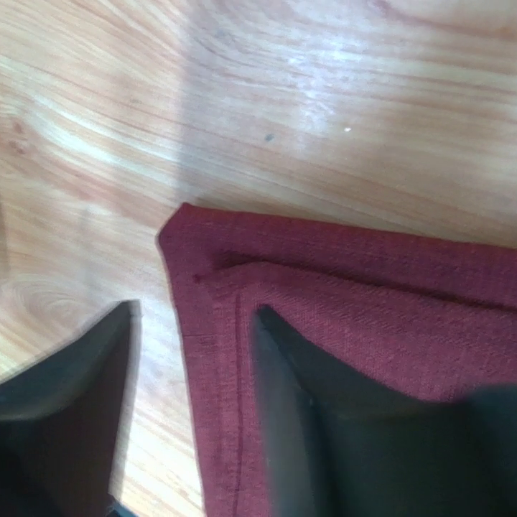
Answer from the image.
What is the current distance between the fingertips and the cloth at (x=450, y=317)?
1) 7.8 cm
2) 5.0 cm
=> 1
